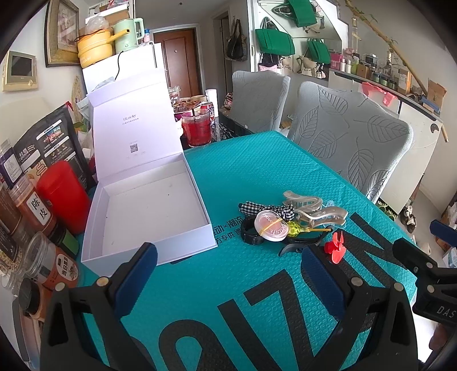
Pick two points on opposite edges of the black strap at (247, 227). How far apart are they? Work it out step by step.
Physical span ≈ 4.5 cm
Edge pixels: (244, 218), (255, 245)
Span in pixels = √((255 - 244)² + (245 - 218)²) = 29 px
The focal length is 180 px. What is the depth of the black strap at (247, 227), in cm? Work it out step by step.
Depth = focal length × physical span / span in pixels = 180 × 4.5 / 29 = 27.9 cm
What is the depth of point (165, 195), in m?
0.363
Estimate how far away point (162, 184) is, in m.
0.390
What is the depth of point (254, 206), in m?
0.298
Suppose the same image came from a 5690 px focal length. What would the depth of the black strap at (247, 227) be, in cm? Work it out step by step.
Depth = focal length × physical span / span in pixels = 5690 × 4.5 / 29 = 882.9 cm
